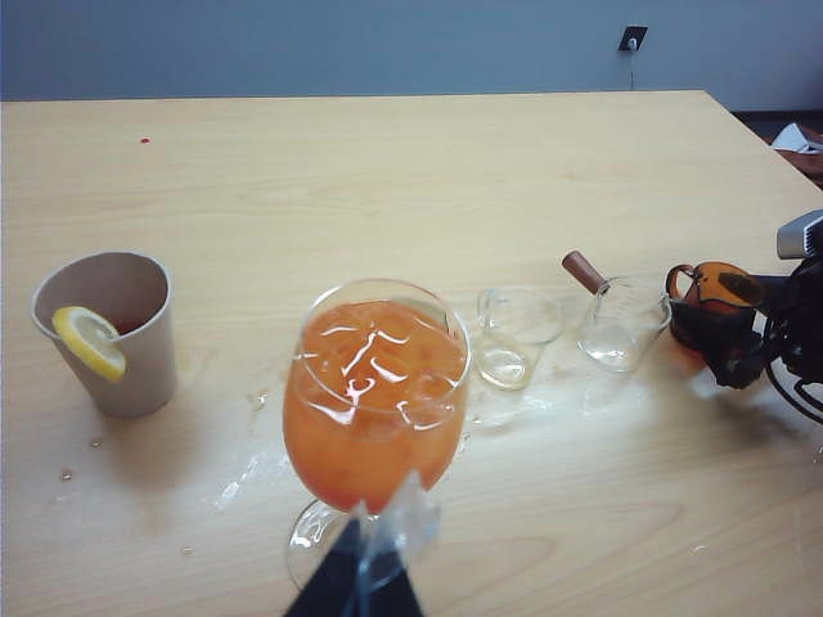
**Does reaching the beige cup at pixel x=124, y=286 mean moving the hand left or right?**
Left.

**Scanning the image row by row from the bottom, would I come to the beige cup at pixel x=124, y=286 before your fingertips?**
No.

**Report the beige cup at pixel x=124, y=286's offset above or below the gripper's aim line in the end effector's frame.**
9.3 centimeters down.

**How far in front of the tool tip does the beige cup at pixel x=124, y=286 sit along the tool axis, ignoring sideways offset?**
27.7 centimeters.

